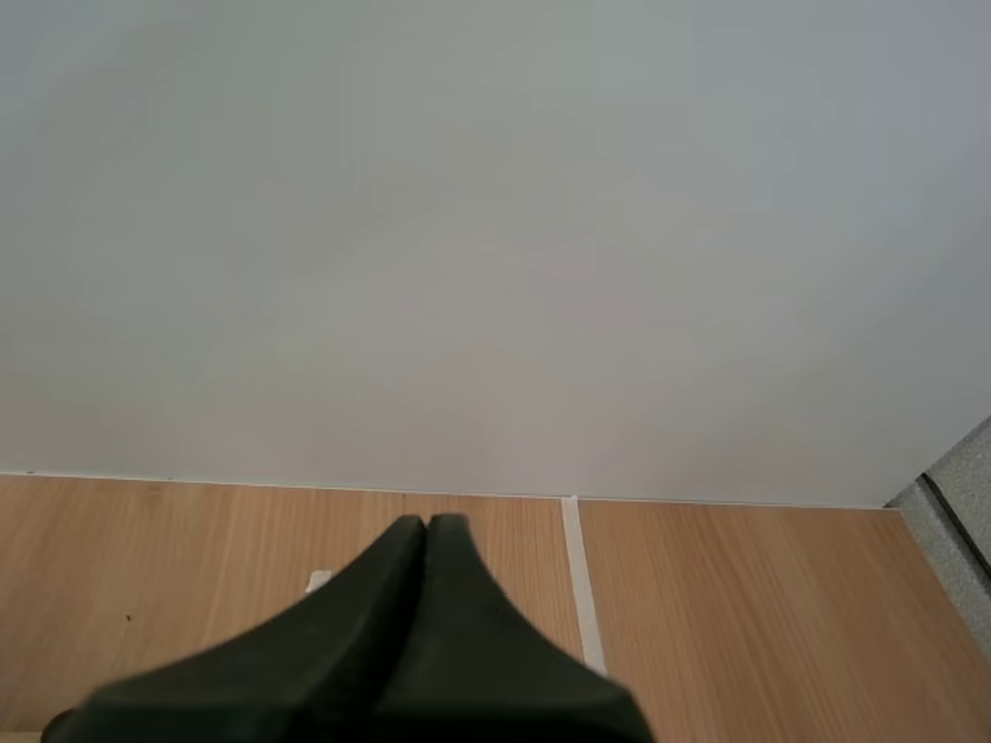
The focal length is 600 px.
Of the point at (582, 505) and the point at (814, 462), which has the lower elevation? The point at (582, 505) is lower.
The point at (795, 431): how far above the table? It's 0.086 metres up.
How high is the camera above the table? It's 0.358 metres up.
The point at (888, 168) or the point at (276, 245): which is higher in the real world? It's the point at (888, 168).
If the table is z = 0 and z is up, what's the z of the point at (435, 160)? It's 0.244 metres up.
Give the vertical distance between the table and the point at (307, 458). It's 0.031 metres up.
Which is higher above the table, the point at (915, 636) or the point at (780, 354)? The point at (780, 354) is higher.
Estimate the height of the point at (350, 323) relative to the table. It's 0.152 metres up.
